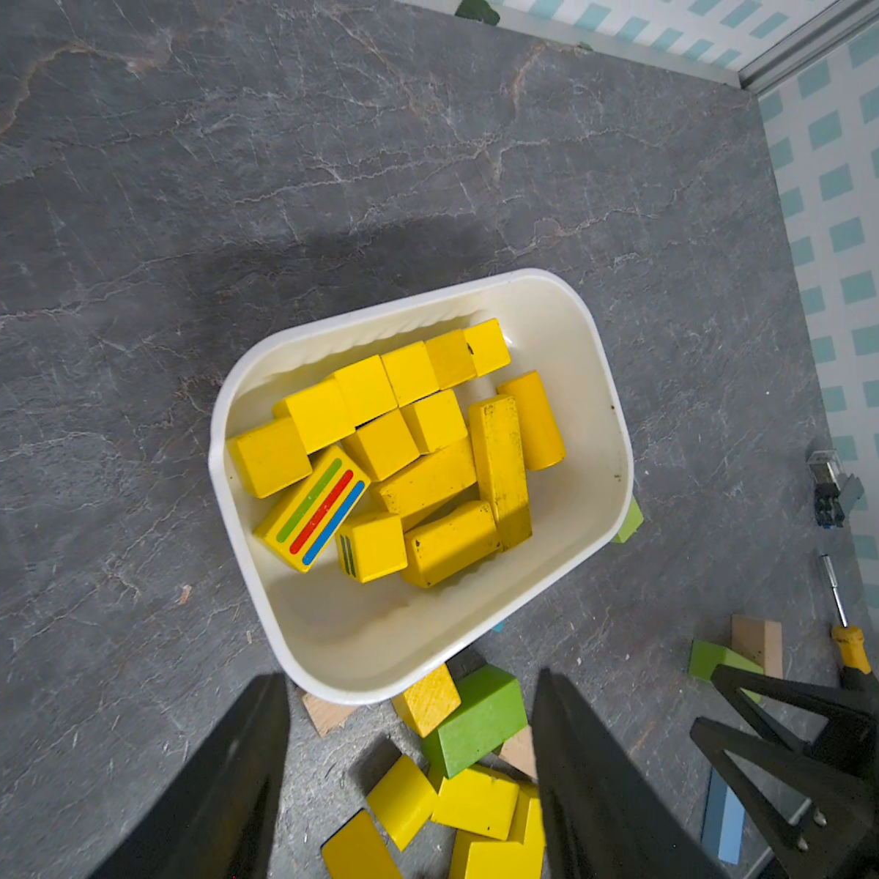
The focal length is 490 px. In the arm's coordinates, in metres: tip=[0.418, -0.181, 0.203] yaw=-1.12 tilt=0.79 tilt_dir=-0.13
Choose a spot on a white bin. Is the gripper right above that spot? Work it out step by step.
White bin: pixel (358, 639)
Going straight down, the gripper lands at: (262, 606)
Error right in the picture: about 0.063 m
Error up in the picture: about -0.027 m
Picture right, in the arm's axes = (cos(yaw), sin(yaw)) = (cos(-1.12), sin(-1.12)) = (0.436, -0.900)
Picture up, in the arm's axes = (-sin(yaw), cos(yaw)) = (0.900, 0.436)
Move = error right * picture right + error up * picture up = 0.063 * (0.436, -0.900) + (-0.027) * (0.900, 0.436) = (0.003, -0.068) m
New position = tip + move = (0.418, -0.181) + (0.003, -0.068) = (0.421, -0.249) m
Distance to move = sqrt(0.003^2 + (-0.068)^2) = 0.068 m
Lined up (within 0.02 m)? 0.068 >= 0.02, so no
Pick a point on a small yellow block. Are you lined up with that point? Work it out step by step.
Small yellow block: pixel (270, 462)
Going straight down, the gripper lands at: (262, 606)
Error right in the picture: about 0.008 m
Error up in the picture: about 0.058 m
Picture right, in the arm's axes = (cos(yaw), sin(yaw)) = (cos(-1.12), sin(-1.12)) = (0.436, -0.900)
Picture up, in the arm's axes = (-sin(yaw), cos(yaw)) = (0.900, 0.436)
Move = error right * picture right + error up * picture up = 0.008 * (0.436, -0.900) + 0.058 * (0.900, 0.436) = (0.056, 0.018) m
New position = tip + move = (0.418, -0.181) + (0.056, 0.018) = (0.474, -0.163) m
Distance to move = sqrt(0.056^2 + 0.018^2) = 0.059 m
Lined up (within 0.02 m)? 0.059 >= 0.02, so no
